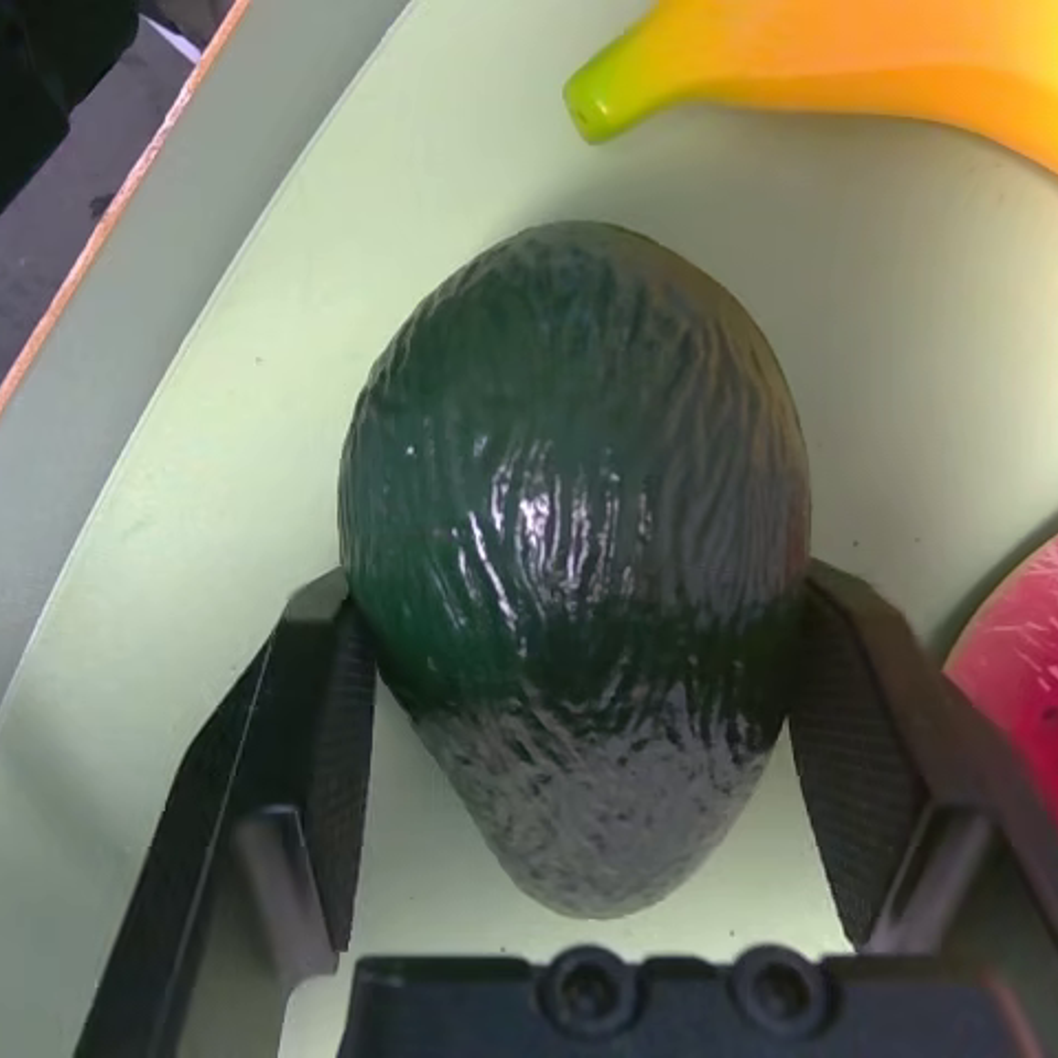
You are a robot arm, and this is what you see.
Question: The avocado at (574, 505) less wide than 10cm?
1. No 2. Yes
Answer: 2.

